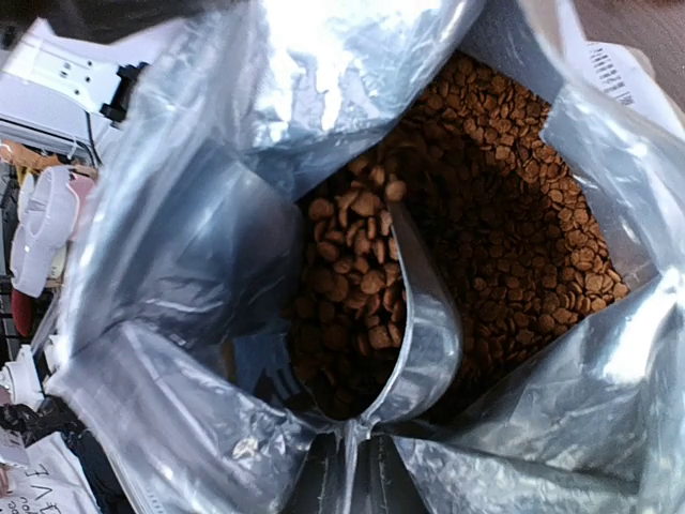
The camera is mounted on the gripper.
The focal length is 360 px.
What is the depth value of the spot at pixel 56,81? Give it in cm. Round it.
Answer: 27 cm.
The spot at pixel 202,272 closer than the spot at pixel 117,241? Write 1 for yes and 0 for no.
Answer: 0
Tell me the distance from the viewpoint to the spot at pixel 62,47. Give it in cm. Round it.
Answer: 26 cm.
